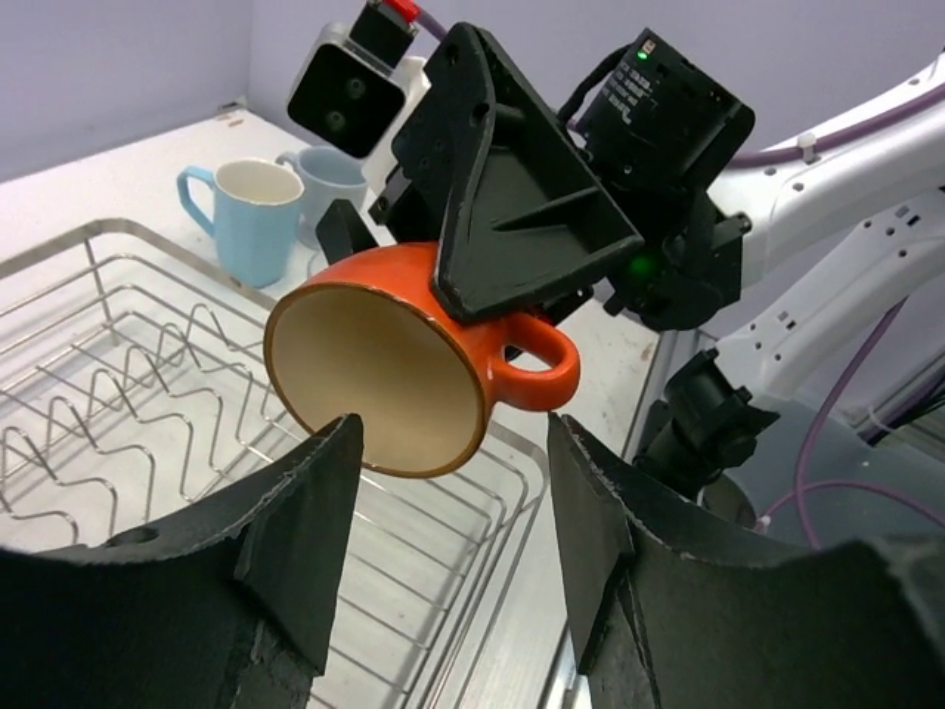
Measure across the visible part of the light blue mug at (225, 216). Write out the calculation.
True size ≈ 12.0 cm
Edges: (184, 208), (296, 231)
Apparent size = √((296 − 184)² + (231 − 208)²) = 114 px
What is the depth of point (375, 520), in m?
0.463
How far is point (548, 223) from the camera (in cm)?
18.5
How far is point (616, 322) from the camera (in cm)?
78.5
